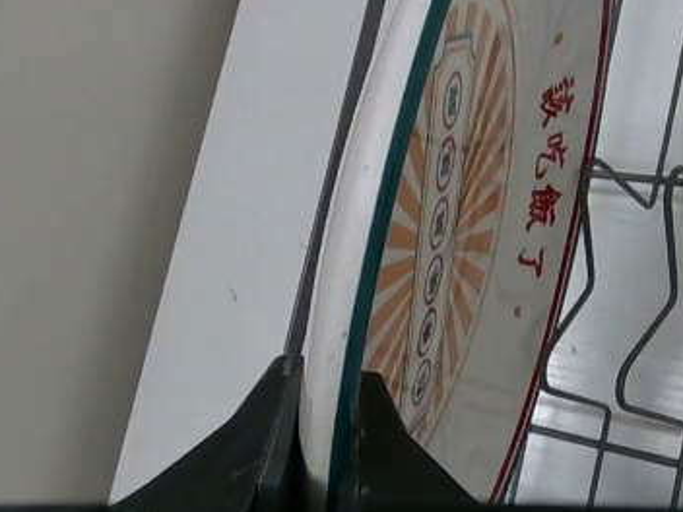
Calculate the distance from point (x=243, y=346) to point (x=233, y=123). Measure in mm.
Best guess: 127 millimeters.

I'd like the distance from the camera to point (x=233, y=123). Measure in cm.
Somewhere near 43.4 centimeters.

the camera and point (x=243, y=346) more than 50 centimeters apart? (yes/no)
No.

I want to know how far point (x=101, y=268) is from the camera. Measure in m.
That's 0.421 meters.

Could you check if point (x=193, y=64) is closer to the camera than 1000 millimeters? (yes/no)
Yes.

